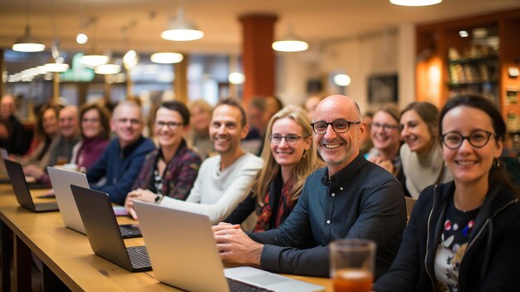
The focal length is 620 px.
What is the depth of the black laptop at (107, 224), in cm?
222.3
